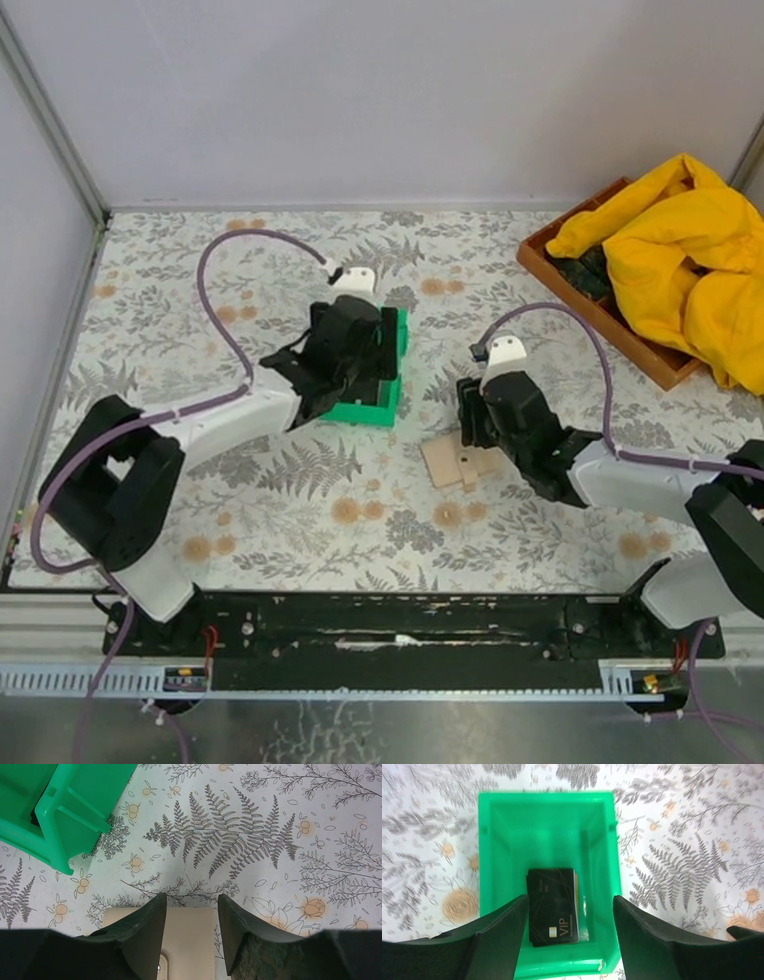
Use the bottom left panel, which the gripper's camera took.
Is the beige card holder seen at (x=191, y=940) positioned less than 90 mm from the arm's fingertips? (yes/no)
yes
